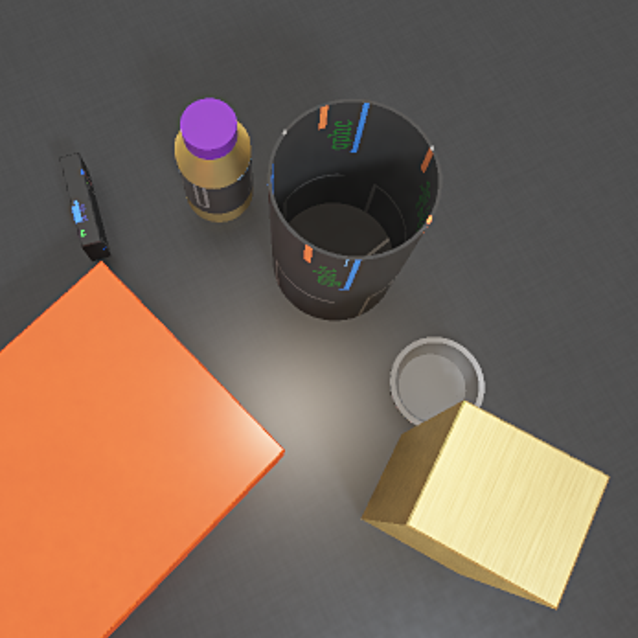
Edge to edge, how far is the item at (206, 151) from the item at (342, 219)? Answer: 0.026 m
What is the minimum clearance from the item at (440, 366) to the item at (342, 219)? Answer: 0.031 m
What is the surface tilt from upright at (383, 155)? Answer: 1 degree
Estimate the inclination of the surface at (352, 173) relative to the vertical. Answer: 1 degree
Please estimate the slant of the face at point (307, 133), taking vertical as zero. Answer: 1 degree
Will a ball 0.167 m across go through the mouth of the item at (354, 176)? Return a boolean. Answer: false
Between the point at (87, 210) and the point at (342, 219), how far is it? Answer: 0.156 m
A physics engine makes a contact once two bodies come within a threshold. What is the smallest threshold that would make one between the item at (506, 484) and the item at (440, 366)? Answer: 0.006 m
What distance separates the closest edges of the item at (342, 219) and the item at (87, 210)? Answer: 0.100 m
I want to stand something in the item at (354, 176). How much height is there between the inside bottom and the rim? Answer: 0.128 m
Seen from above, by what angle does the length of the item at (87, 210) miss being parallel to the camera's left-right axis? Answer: 72 degrees
